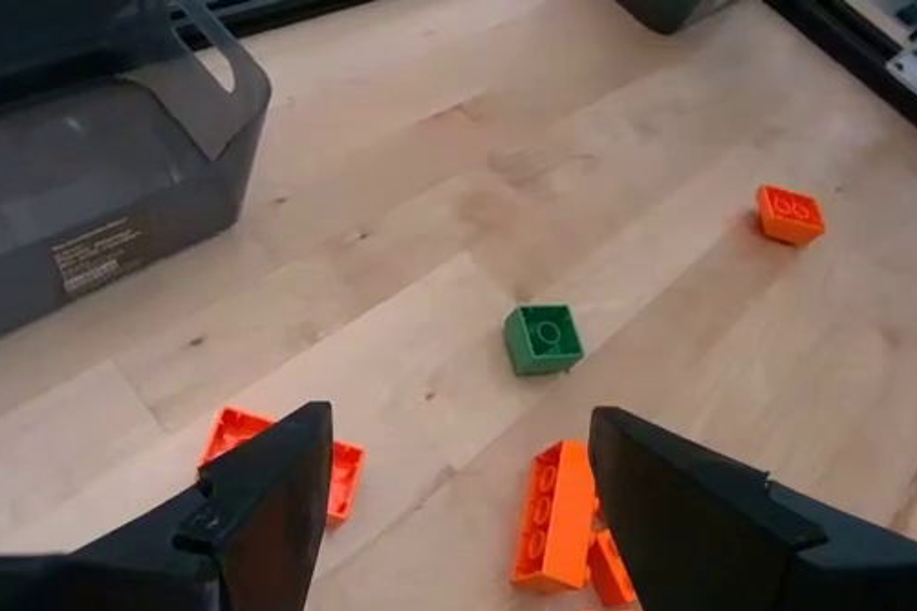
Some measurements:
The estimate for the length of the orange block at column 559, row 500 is 7 cm.
